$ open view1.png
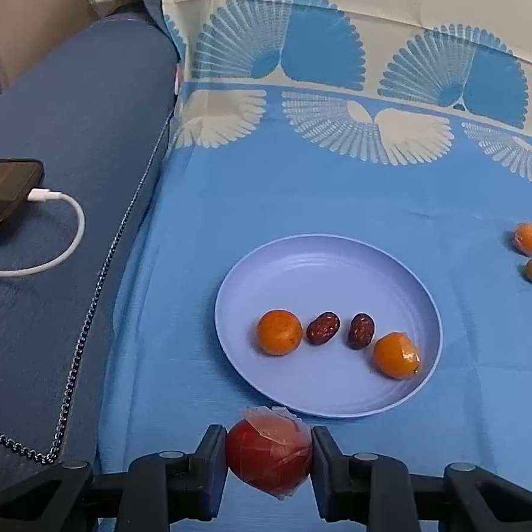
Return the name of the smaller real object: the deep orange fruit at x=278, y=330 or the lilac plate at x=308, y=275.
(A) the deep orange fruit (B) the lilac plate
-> (A) the deep orange fruit
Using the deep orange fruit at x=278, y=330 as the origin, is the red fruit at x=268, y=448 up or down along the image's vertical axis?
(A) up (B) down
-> (B) down
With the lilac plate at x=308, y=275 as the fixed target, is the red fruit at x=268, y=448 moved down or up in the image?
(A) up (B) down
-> (A) up
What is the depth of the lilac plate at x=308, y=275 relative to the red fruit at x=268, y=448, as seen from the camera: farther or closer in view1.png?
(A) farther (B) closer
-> (A) farther
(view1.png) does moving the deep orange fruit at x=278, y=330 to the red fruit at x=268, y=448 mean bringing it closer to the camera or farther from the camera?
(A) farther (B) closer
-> (B) closer
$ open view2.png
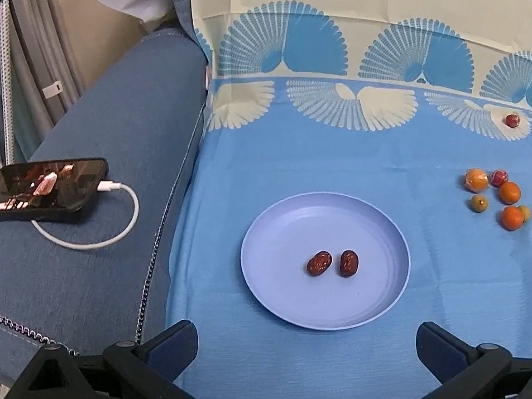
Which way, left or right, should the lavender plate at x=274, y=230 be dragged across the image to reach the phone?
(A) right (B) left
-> (B) left
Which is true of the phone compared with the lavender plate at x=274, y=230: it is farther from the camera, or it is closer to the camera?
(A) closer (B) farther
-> (A) closer
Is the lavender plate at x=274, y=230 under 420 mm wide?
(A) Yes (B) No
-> (A) Yes
